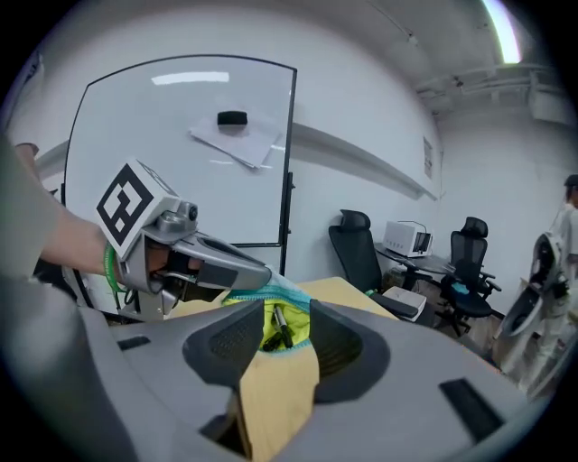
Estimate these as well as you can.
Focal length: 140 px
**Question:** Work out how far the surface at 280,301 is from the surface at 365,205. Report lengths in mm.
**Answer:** My estimate is 1261 millimetres.

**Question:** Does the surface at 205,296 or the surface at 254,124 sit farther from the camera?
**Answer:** Probably the surface at 254,124.

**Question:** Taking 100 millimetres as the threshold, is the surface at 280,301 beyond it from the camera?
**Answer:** Yes

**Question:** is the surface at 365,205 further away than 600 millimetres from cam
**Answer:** Yes

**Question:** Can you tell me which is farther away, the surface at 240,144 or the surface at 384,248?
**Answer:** The surface at 384,248 is deeper.

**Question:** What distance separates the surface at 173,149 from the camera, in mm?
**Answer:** 365 millimetres, roughly.

